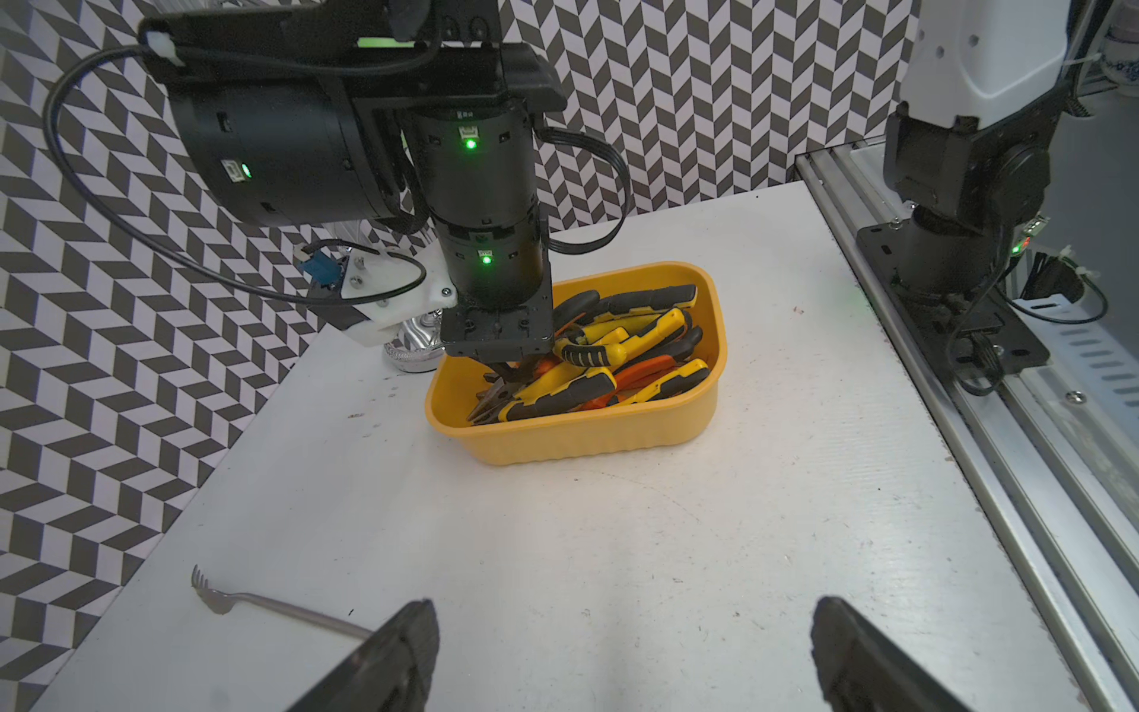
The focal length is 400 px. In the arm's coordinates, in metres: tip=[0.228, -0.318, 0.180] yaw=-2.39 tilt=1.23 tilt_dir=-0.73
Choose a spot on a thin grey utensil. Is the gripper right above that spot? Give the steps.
Thin grey utensil: at (219, 601)
Going straight down, the gripper lands at: (690, 704)
Offset right in the picture ≈ -0.379 m
Offset up in the picture ≈ 0.076 m
Picture right, in the arm's axes = (cos(yaw), sin(yaw)) = (cos(-2.39), sin(-2.39)) = (-0.731, -0.683)
Picture up, in the arm's axes = (-sin(yaw), cos(yaw)) = (0.683, -0.731)
Move = offset right × picture right + offset up × picture up = -0.379 × (-0.731, -0.683) + 0.076 × (0.683, -0.731) = (0.329, 0.203) m
Goal = tip + move = (0.228, -0.318) + (0.329, 0.203) = (0.557, -0.115) m
Length of the move = √(0.329² + 0.203²) = 0.387 m
Lined up (within 0.02 m)? 0.387 ≥ 0.02, so no
